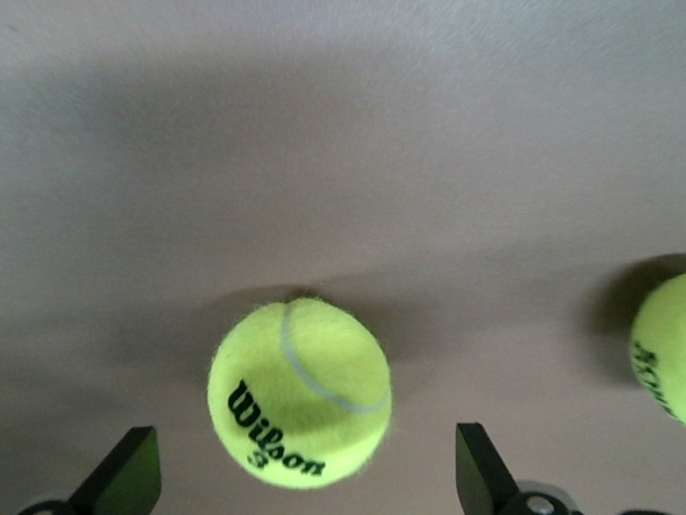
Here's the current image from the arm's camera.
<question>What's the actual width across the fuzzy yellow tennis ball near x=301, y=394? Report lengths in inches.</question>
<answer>2.6in.</answer>
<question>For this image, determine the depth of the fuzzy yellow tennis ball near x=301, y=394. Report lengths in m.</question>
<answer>0.161m.</answer>
